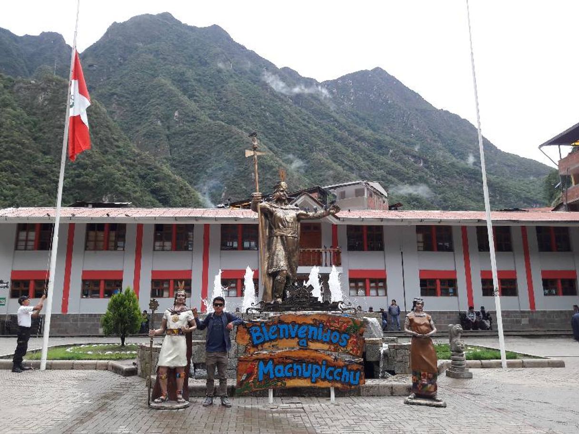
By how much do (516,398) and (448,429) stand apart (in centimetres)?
279

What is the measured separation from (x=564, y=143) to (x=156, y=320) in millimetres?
30197

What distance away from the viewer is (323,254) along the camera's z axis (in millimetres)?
22858

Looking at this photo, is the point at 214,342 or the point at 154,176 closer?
the point at 214,342

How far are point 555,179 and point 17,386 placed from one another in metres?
55.8

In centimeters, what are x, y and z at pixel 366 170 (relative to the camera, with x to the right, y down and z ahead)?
(1375, -823, 7749)

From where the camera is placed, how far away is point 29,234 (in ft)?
71.7

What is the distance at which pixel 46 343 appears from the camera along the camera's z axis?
10206mm

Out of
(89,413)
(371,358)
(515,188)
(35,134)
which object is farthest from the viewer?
(515,188)

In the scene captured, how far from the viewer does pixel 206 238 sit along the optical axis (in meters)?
22.7

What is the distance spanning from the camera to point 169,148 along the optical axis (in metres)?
73.5

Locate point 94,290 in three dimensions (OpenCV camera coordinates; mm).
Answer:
(-9738, 3682, 21692)

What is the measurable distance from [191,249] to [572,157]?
27.3 meters

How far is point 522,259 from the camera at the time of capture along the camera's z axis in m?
23.6

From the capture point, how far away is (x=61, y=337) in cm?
2015

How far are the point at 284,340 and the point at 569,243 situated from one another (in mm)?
23385

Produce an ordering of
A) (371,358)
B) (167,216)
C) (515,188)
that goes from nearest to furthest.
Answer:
(371,358)
(167,216)
(515,188)

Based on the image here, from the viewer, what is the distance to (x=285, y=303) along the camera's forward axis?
9078 millimetres

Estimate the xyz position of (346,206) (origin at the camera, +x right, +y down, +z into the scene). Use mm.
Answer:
(5354, -1034, 41091)

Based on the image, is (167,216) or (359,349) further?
(167,216)

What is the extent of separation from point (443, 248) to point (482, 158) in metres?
12.5

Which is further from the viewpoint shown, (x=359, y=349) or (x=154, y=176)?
(x=154, y=176)

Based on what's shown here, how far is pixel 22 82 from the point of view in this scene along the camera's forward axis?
5918 centimetres
